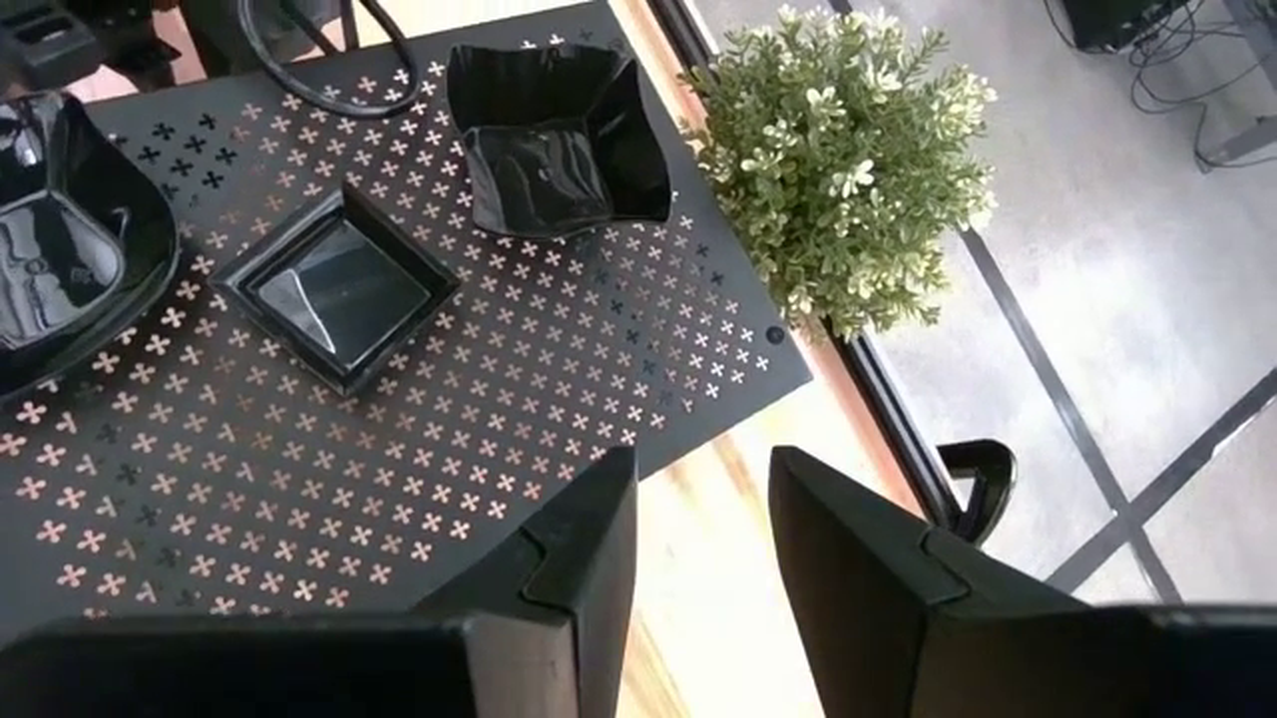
the potted plant vs the small square plate @ [340, 286] closest	small square plate
the glossy plate @ [569, 176] width (centimeters)	8.2
the small square plate @ [340, 286] - width (centimeters)	6.2
